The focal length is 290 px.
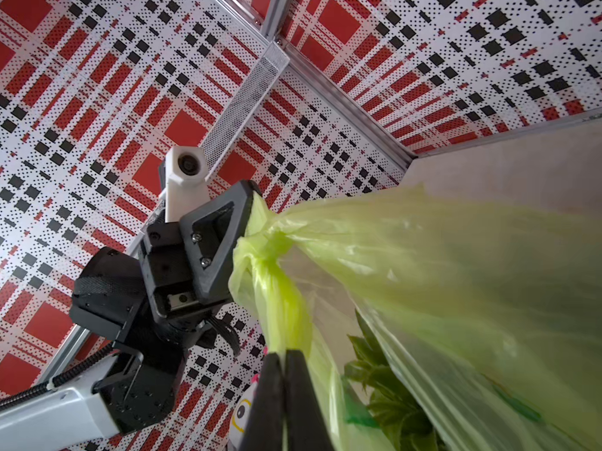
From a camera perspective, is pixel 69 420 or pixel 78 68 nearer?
pixel 69 420

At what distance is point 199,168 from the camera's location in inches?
10.82

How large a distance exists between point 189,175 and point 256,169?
44.1cm

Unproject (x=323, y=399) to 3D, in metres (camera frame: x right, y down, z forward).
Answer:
(0.007, 0.050, 0.092)

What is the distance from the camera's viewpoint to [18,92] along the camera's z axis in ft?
1.764

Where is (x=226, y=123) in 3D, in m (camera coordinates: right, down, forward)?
(-0.170, -0.215, 0.631)

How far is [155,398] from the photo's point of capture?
277mm

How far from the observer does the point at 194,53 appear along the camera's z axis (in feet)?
2.083

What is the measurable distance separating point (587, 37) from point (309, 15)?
1.384ft

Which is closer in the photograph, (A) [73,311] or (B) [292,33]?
(A) [73,311]

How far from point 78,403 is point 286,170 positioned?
0.564 meters

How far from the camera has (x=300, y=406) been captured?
0.070 metres

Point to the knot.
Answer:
[258, 246]

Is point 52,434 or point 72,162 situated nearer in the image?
point 52,434

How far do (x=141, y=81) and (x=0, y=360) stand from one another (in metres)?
0.615

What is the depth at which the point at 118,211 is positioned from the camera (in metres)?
0.609

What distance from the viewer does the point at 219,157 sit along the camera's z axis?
1.992 feet

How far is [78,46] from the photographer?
565 millimetres
